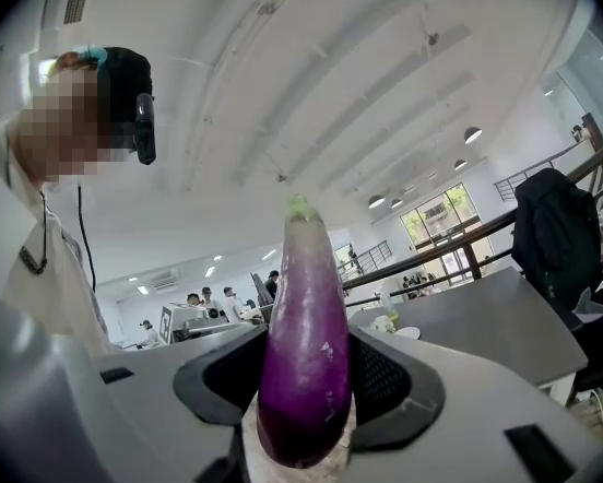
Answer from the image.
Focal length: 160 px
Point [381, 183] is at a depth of 19.3 ft.
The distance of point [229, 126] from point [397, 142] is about 14.2 ft.
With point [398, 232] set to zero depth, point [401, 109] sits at -12.4 ft.
